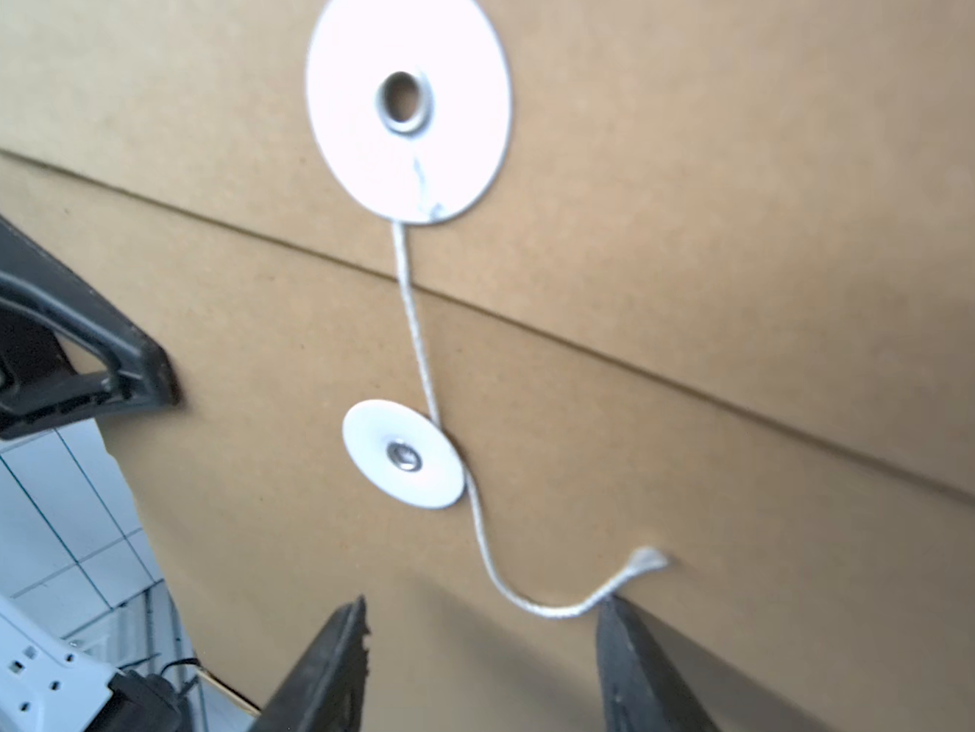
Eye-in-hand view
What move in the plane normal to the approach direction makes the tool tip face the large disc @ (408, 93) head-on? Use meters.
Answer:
0.010 left, then 0.087 up
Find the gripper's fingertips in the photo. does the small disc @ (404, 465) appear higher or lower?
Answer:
higher
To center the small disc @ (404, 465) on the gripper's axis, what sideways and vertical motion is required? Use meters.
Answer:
0.016 left, then 0.023 up
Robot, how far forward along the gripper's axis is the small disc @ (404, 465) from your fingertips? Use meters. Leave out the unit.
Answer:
0.017
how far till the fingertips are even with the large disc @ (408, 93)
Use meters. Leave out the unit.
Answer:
0.007
